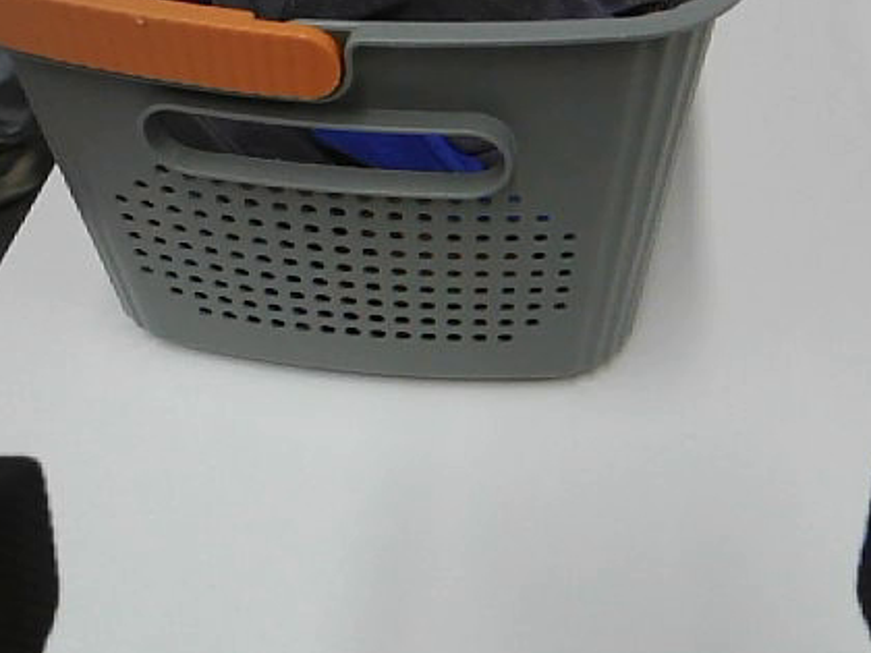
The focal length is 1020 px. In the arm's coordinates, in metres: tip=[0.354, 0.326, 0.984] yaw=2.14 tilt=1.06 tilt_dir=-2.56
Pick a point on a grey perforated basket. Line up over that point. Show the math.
Grey perforated basket: at (424, 241)
Where the gripper would land: below the image
Offset right in the image: about -0.011 m
Offset up in the image: about 0.185 m
Image right, in the arm's axes = (cos(yaw), sin(yaw)) = (cos(2.14), sin(2.14)) = (-0.539, 0.842)
Image up, in the arm's axes = (-sin(yaw), cos(yaw)) = (-0.842, -0.539)
Move = offset right * image right + offset up * image up = -0.011 * (-0.539, 0.842) + 0.185 * (-0.842, -0.539) = (-0.150, -0.109) m
New position = tip + move = (0.354, 0.326) + (-0.150, -0.109) = (0.204, 0.217) m
Length of the move = sqrt((-0.150)^2 + (-0.109)^2) = 0.185 m
Lined up before the move (within 0.02 m)? 0.185 >= 0.02, so no
